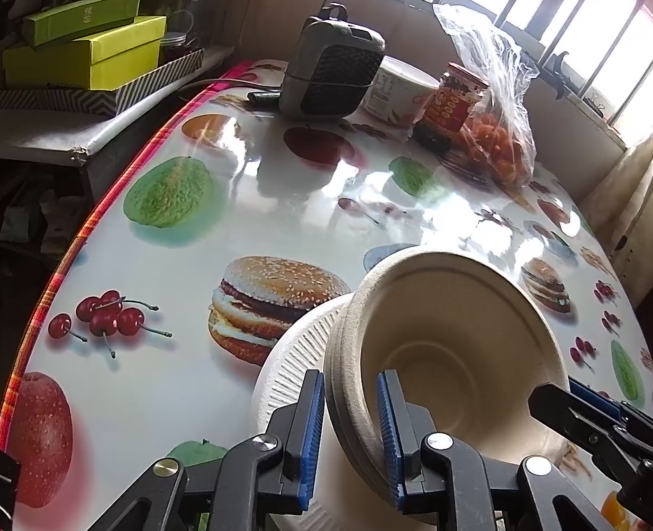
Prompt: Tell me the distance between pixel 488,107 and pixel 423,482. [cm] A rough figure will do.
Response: 54

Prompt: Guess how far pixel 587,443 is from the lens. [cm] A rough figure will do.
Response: 9

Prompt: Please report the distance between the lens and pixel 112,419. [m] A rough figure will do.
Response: 0.13

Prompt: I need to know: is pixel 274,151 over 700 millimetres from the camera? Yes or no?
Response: No.

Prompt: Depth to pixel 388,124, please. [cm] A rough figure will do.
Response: 46

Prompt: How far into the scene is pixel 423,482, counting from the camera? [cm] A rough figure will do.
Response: 6

